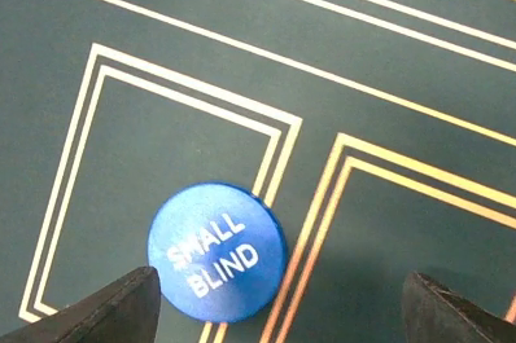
- does the tool need to go right to center on the blue SMALL BLIND disc
True or false?
- false
- In the approach direction, what's the distance between the fingertips and the blue SMALL BLIND disc? Measure in cm.
- around 2.4 centimeters
